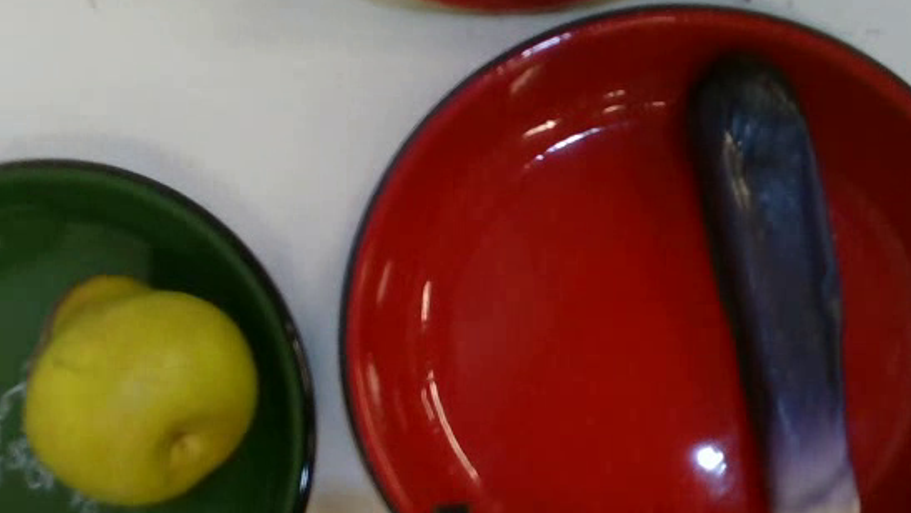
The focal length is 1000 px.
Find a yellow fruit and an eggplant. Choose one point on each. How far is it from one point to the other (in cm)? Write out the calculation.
Yellow fruit: pixel (137, 397), depth ≈ 34.5 cm
Eggplant: pixel (780, 305), depth ≈ 36.6 cm
Difference across the image ≈ 22.7 cm
Depth difference = 36.6 - 34.5 = 2.1 cm
Total distance = √(difference across the image² + depth difference²) = √(22.7² + 2.1²) = 22.8 cm
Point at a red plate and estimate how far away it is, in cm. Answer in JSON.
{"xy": [542, 322], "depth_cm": 39.6}
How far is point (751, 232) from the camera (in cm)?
37.1
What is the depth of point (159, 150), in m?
0.425
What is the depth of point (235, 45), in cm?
43.2
